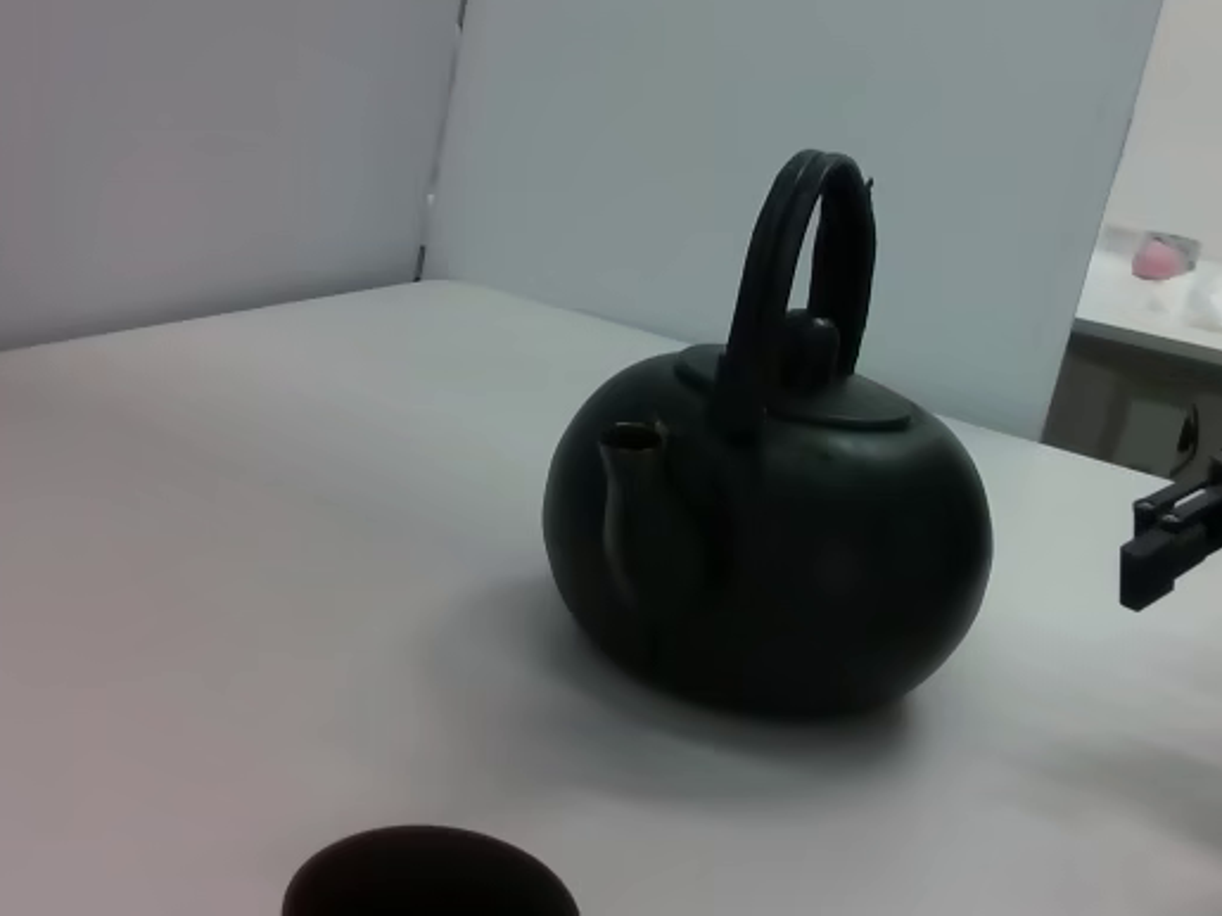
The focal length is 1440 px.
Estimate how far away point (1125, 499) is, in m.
0.721
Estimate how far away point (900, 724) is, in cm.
42.1
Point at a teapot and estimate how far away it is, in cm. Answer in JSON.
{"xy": [767, 525], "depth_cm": 37.6}
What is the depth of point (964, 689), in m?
0.455
